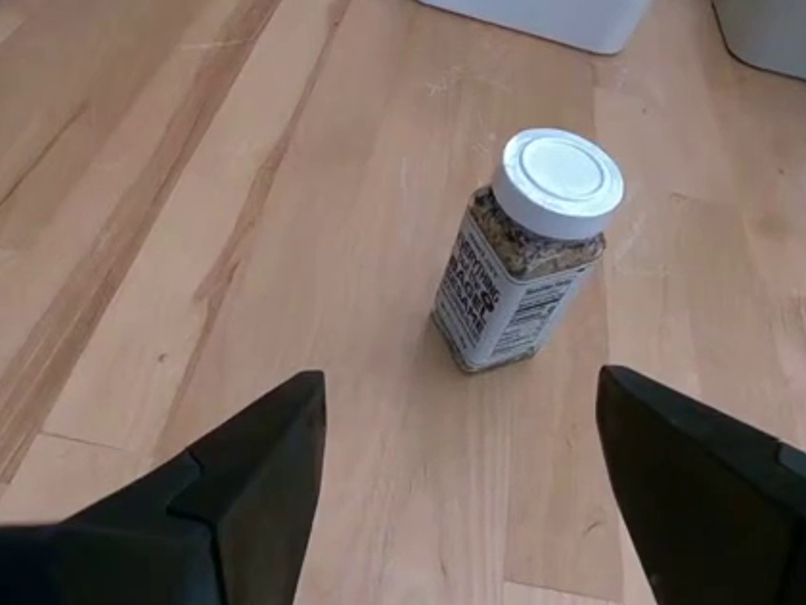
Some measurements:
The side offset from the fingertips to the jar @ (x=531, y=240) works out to 0.037 metres right.
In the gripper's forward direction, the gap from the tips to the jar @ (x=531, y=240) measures 0.116 metres.
